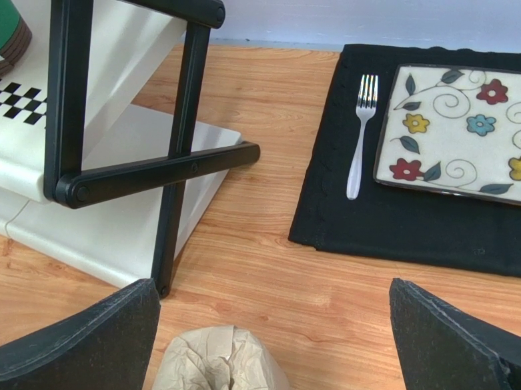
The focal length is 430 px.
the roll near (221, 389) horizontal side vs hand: left
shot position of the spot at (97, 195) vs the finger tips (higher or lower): higher
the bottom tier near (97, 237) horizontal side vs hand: left
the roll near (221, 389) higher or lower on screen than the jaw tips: lower
